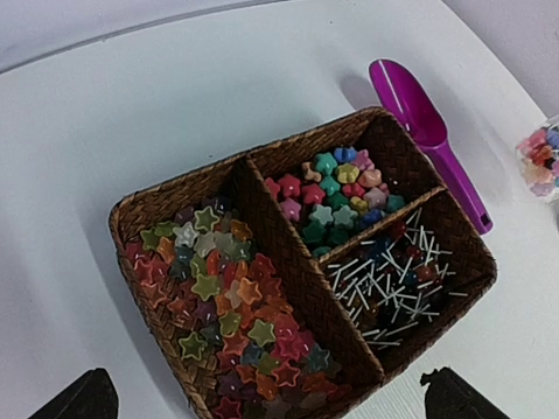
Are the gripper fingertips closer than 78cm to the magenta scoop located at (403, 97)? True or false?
True.
